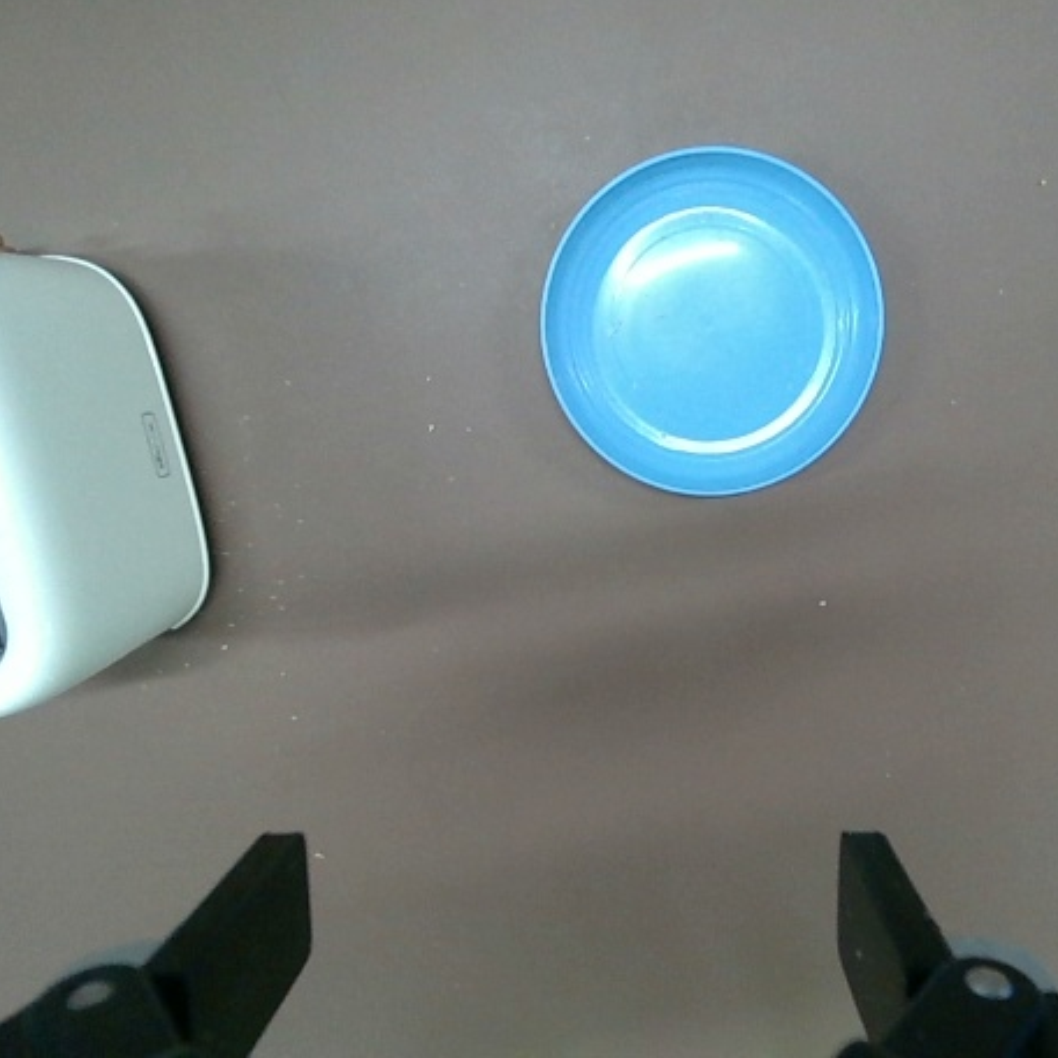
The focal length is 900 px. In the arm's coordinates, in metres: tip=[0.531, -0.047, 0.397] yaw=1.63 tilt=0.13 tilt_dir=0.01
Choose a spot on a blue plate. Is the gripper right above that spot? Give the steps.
Blue plate: at (711, 291)
Where the gripper would land: (621, 467)
Gap right in the image ≈ 0.055 m
Gap up in the image ≈ 0.106 m
Image right, in the arm's axes = (cos(yaw), sin(yaw)) = (cos(1.63), sin(1.63)) = (-0.059, 0.998)
Image up, in the arm's axes = (-sin(yaw), cos(yaw)) = (-0.998, -0.059)
Move = gap right × image right + gap up × image up = 0.055 × (-0.059, 0.998) + 0.106 × (-0.998, -0.059) = (-0.109, 0.049) m
New position = tip + move = (0.531, -0.047) + (-0.109, 0.049) = (0.422, 0.002) m
Distance to move = √((-0.109)² + 0.049²) = 0.120 m
Lined up (within 0.02 m)? 0.120 ≥ 0.02, so no
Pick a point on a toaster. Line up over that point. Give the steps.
Toaster: at (47, 546)
Where the gripper would land: (621, 467)
Gap right in the image ≈ -0.263 m
Gap up in the image ≈ -0.003 m
Image right, in the arm's axes = (cos(yaw), sin(yaw)) = (cos(1.63), sin(1.63)) = (-0.059, 0.998)
Image up, in the arm's axes = (-sin(yaw), cos(yaw)) = (-0.998, -0.059)
Move = gap right × image right + gap up × image up = -0.263 × (-0.059, 0.998) + (-0.003) × (-0.998, -0.059) = (0.019, -0.262) m
New position = tip + move = (0.531, -0.047) + (0.019, -0.262) = (0.550, -0.309) m
Distance to move = √(0.019² + (-0.262)²) = 0.263 m
Already lined up (within 0.02 m)? 0.263 ≥ 0.02, so no
